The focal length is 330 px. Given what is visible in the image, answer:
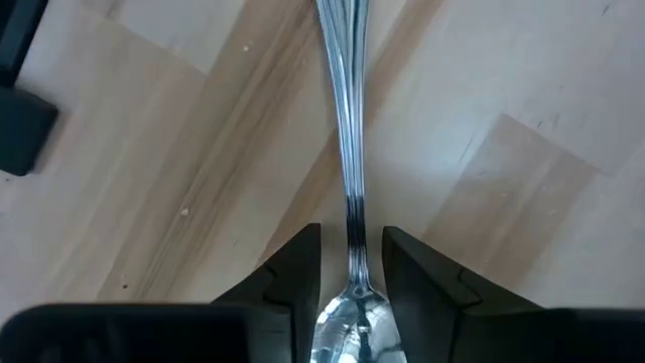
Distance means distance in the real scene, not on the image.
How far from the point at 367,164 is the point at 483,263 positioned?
51 millimetres

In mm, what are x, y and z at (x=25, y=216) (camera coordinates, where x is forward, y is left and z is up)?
(110, 101, -11)

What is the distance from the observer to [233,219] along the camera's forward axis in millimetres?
108

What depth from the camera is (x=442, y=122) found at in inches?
4.01

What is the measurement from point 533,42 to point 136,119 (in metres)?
0.12

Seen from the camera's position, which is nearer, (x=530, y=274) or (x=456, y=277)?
(x=456, y=277)

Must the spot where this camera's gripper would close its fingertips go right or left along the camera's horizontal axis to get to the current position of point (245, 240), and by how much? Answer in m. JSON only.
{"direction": "left", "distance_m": 0.036}

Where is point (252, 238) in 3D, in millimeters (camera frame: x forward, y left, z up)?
(109, 24, -18)

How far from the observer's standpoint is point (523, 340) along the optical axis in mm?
43

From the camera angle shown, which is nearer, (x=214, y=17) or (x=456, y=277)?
(x=456, y=277)

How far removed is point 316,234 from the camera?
0.10 m

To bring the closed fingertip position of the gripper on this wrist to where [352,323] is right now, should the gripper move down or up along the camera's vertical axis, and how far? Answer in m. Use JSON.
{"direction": "down", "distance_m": 0.028}

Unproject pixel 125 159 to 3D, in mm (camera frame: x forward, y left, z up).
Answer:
(106, 65, 8)

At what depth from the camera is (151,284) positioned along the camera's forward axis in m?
0.11

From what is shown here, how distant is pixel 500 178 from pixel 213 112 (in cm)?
9.4

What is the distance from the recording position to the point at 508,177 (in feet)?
0.34

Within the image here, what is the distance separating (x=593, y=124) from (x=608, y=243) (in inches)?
1.54

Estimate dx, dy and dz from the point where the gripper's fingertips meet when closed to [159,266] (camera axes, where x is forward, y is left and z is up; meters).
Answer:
(0.002, 0.066, -0.010)

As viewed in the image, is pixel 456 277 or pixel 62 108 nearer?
pixel 456 277

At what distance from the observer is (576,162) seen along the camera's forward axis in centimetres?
10.2

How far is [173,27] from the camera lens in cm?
10.0

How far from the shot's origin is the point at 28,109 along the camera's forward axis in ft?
0.33

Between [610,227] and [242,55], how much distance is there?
0.13m

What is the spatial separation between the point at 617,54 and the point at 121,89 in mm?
153

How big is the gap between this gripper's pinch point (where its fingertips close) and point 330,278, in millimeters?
16
